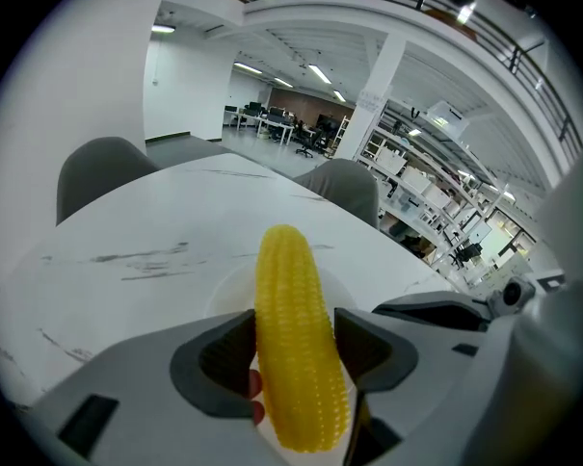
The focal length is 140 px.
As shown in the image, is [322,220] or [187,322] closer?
[187,322]

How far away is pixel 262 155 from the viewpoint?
3414 mm

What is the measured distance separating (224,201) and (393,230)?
256.8cm

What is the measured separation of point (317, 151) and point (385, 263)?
6058mm

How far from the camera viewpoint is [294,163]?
3651 mm

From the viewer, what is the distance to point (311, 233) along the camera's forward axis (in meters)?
0.231

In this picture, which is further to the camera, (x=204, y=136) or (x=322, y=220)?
(x=204, y=136)

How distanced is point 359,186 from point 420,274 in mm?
450

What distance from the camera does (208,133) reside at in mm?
3200

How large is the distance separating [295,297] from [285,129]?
5643mm

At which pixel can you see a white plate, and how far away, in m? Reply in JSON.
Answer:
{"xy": [225, 290], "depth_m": 0.131}

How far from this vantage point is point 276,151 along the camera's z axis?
13.014ft

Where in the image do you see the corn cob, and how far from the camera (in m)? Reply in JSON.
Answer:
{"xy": [294, 348], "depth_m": 0.067}

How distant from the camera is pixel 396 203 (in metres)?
1.833

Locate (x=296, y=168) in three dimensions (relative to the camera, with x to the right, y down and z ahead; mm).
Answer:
(116, -1606, 3414)

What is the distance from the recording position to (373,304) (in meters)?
0.167

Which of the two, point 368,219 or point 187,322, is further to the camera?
point 368,219

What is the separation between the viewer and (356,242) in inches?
9.94

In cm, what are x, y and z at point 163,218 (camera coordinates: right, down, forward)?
(-17.6, -2.2, 16.2)
